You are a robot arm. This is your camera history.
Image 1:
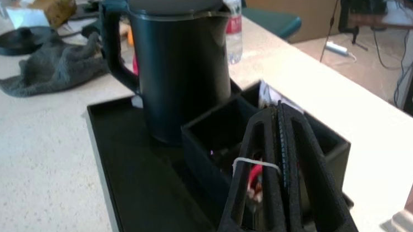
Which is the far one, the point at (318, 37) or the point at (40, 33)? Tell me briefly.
The point at (318, 37), by depth.

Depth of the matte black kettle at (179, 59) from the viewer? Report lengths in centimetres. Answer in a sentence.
The depth is 45.2 cm.

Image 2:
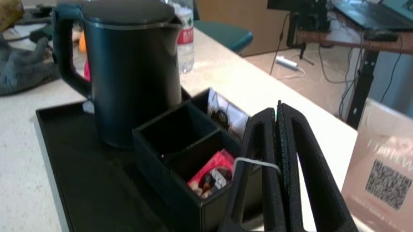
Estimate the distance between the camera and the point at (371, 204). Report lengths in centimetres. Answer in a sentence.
I'd estimate 37.7 cm.

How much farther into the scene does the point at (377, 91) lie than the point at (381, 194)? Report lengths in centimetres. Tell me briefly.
Roughly 124.1 cm farther from the camera.

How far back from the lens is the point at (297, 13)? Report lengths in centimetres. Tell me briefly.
About 116.9 cm.

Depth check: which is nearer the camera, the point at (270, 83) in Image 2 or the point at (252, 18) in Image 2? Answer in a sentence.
Pretty sure it's the point at (270, 83) in Image 2.

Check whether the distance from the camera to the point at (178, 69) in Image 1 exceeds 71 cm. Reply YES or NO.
NO

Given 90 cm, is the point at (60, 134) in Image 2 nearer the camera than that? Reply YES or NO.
YES

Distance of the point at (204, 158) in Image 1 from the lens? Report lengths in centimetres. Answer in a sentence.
The depth is 39.7 cm.

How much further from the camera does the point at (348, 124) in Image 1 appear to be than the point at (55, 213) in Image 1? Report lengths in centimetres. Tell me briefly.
Something like 9.3 cm.

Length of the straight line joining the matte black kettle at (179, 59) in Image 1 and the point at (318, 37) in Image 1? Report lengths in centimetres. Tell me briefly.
Straight line: 255.6 cm.

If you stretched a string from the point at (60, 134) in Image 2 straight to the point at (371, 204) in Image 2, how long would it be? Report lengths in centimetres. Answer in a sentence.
It's about 45.1 cm.

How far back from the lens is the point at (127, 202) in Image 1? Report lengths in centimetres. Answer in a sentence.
The point at (127, 202) in Image 1 sits about 42.7 cm away.

